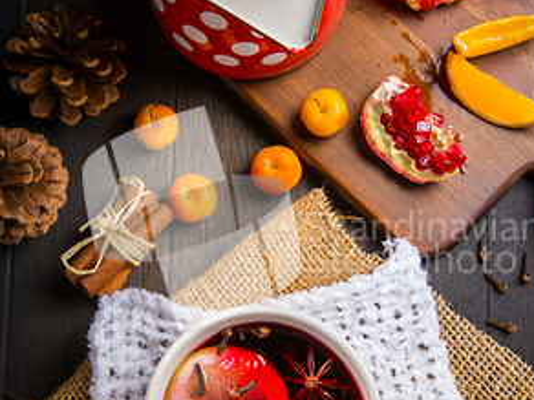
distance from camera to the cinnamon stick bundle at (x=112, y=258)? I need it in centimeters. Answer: Roughly 39.0 centimeters.
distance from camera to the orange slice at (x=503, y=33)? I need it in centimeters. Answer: Roughly 39.5 centimeters.
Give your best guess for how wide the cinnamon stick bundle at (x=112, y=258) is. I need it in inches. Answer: It's about 0.9 inches across.
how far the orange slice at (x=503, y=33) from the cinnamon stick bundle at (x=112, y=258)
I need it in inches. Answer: It's about 8.3 inches.
